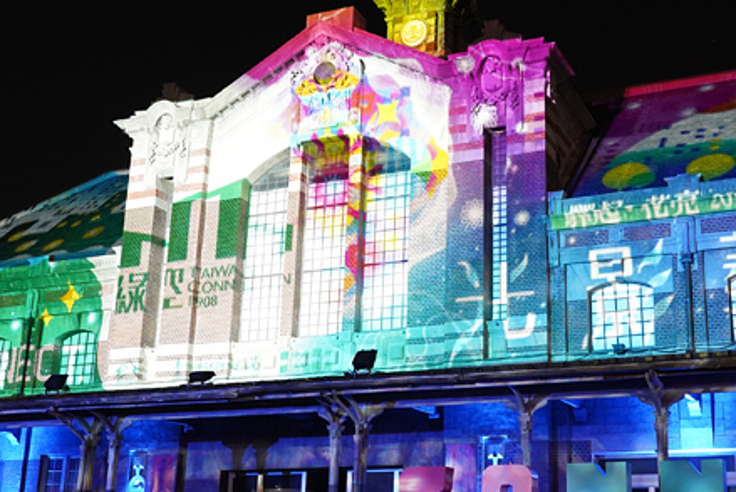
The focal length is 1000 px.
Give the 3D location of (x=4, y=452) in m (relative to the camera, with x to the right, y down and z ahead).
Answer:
(-9.96, 5.71, 28.77)

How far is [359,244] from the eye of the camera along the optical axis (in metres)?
25.5

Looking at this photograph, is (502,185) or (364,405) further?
(502,185)

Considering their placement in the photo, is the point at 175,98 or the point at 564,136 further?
the point at 175,98

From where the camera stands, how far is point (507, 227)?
23692mm

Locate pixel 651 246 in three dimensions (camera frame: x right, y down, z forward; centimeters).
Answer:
(640, -1, 2207)

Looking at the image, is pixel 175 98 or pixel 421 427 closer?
pixel 421 427

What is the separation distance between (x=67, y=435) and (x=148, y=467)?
313 centimetres

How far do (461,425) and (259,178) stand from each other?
30.0 ft

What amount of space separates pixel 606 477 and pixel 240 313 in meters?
12.6

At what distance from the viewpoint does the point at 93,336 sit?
2860cm

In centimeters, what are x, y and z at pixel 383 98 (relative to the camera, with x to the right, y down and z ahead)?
(43, -384, 2636)

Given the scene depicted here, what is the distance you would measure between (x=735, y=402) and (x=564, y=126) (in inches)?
338

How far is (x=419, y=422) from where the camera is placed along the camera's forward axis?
919 inches

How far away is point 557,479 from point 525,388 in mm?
3990

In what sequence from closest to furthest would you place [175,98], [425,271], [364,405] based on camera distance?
[364,405]
[425,271]
[175,98]

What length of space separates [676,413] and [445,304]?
5.87 meters

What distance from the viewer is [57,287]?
29283 mm

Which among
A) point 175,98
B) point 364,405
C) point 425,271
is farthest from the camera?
point 175,98

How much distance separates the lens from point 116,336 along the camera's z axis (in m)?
27.3

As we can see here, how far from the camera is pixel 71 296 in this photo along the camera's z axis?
29.0 metres

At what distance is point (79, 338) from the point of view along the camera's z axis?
2880 cm

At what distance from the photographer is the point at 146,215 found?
28.1 metres
